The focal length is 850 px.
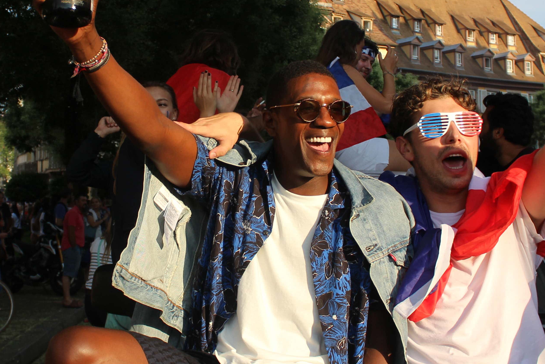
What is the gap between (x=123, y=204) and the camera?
369cm

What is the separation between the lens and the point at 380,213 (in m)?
2.81

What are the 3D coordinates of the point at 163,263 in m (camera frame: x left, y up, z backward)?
(0.35, -0.26, -2.75)

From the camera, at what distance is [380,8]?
70.4 meters

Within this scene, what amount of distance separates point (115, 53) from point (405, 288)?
11.7 meters

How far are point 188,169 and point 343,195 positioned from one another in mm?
538

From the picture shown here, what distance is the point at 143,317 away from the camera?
2798 millimetres

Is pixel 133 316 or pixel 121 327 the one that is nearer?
pixel 133 316

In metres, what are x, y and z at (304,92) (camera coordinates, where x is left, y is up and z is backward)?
(-0.10, 0.30, -2.82)

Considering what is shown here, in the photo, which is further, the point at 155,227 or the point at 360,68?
the point at 360,68

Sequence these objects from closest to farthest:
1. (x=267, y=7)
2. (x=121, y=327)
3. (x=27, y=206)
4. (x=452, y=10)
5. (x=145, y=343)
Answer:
(x=145, y=343) < (x=121, y=327) < (x=267, y=7) < (x=27, y=206) < (x=452, y=10)

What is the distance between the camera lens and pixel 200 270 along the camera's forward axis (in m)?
2.81

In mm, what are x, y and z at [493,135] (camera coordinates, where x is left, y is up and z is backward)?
(-1102, 234, -4331)

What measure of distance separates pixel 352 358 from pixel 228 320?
15.9 inches

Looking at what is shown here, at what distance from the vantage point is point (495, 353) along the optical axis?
2.75 metres

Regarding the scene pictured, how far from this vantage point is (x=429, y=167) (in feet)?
9.88

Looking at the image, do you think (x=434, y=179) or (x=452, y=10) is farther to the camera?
(x=452, y=10)

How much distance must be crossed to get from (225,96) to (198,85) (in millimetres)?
124

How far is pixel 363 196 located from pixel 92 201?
21.4 m

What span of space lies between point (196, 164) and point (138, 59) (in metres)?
11.8

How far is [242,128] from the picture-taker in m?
3.11

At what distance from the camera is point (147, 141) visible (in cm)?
258

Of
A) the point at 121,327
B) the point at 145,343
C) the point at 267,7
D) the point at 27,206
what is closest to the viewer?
the point at 145,343
